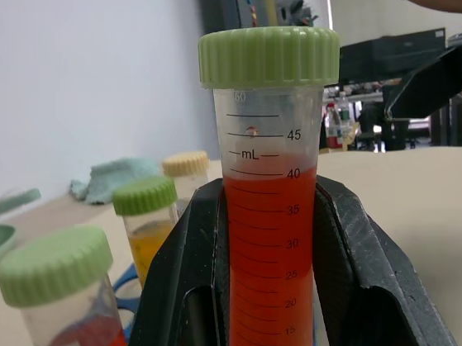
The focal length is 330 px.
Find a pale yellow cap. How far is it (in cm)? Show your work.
Position in the image: (188, 163)
Edge pixels: (163, 168), (208, 160)
Span in pixels = sqrt((208 - 163)^2 + (168 - 160)^2) = 46 px
Actual span ≈ 3.3 cm
Distance from the camera = focal length * actual span / span in pixels = 330 * 3.3 / 46 = 23.7 cm
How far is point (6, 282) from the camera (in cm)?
9.9
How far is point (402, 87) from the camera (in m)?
0.180
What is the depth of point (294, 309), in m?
0.089
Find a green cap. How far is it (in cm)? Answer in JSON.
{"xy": [40, 273], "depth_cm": 9.8}
